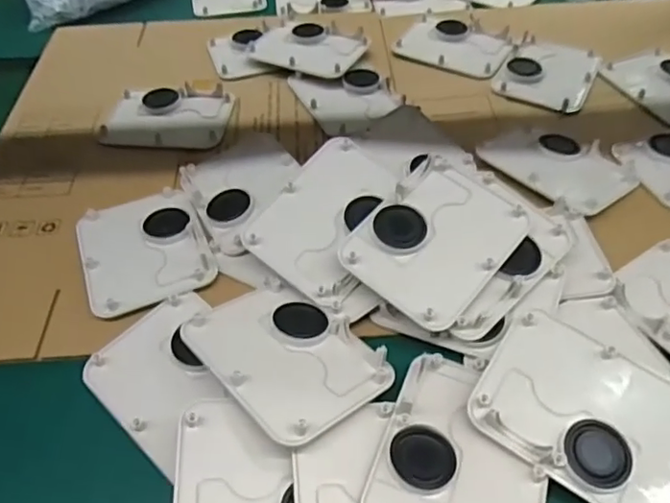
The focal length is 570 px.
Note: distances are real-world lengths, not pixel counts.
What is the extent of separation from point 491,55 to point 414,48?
90 millimetres

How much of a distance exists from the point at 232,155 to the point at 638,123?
16.22 inches

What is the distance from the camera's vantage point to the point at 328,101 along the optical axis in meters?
0.613

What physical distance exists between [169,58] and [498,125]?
1.308ft

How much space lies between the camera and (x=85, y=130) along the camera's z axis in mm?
608

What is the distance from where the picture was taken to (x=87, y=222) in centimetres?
49.9

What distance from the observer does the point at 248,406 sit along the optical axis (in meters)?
0.347

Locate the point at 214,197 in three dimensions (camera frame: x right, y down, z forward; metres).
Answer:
(-0.106, -0.048, 0.504)

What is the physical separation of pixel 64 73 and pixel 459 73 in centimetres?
45.0

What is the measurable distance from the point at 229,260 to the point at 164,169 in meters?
0.153

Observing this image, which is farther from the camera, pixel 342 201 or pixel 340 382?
pixel 342 201

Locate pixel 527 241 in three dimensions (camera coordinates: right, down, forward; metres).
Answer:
(0.142, -0.007, 0.423)

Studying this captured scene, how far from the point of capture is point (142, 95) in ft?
2.038

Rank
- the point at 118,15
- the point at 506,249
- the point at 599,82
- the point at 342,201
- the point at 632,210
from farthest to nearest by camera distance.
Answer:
the point at 118,15
the point at 599,82
the point at 632,210
the point at 342,201
the point at 506,249

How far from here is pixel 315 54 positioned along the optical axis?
65.4 cm

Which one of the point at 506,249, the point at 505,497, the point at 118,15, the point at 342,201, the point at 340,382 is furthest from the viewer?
the point at 118,15

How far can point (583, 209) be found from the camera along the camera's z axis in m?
0.478

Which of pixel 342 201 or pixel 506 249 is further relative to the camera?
pixel 342 201

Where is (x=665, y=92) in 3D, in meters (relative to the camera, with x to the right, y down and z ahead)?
(0.348, -0.167, 0.604)

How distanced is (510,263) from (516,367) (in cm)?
8.0

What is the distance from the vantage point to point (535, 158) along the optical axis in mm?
535

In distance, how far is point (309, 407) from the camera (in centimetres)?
35.1

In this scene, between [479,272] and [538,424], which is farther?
[479,272]
